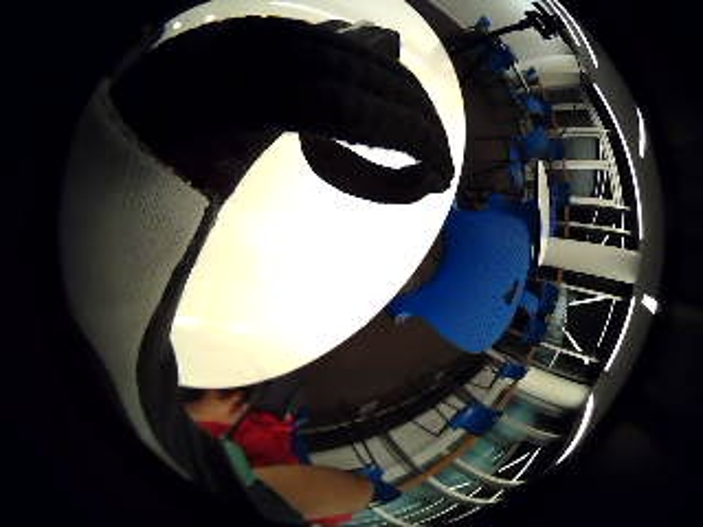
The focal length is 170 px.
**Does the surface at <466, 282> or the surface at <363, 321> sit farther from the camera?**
The surface at <466, 282>

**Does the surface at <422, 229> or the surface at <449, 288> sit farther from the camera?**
The surface at <449, 288>

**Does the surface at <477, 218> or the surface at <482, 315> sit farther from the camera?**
The surface at <477, 218>

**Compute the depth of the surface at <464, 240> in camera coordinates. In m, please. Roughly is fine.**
About 0.44 metres

